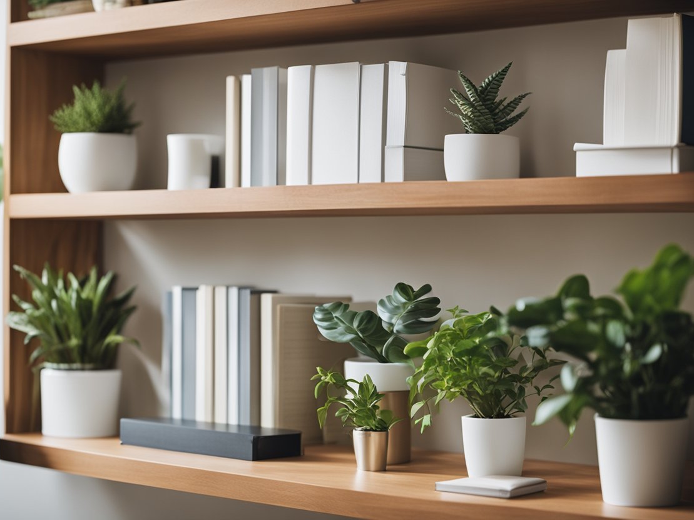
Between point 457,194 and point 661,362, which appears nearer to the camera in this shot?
point 661,362

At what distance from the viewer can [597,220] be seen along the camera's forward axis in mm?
1659

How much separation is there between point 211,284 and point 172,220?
7.3 inches

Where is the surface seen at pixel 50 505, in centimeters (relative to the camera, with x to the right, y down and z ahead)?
(-71, 58, 223)

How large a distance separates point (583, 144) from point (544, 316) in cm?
34

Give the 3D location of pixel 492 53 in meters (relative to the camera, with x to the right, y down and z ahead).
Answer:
(0.27, -0.39, 1.75)

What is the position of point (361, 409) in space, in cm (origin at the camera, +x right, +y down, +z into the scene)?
(2, 25, 157)

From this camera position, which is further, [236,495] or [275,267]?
[275,267]

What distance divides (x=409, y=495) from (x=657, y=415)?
1.25 feet

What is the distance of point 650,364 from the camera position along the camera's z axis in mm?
1240

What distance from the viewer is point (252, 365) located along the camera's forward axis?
1833mm

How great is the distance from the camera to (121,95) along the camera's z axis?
2.16 m

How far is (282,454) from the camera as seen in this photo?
171cm

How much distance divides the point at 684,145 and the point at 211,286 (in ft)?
3.12

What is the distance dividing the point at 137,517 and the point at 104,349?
0.39 metres

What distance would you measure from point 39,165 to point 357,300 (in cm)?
77

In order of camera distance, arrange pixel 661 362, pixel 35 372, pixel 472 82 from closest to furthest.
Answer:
pixel 661 362, pixel 472 82, pixel 35 372

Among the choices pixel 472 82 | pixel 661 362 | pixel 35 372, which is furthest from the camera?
pixel 35 372

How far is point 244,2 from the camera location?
169 cm

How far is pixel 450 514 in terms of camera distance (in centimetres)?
136

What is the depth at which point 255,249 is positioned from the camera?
79.4 inches

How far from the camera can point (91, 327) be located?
6.57 feet

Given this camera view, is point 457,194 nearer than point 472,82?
Yes
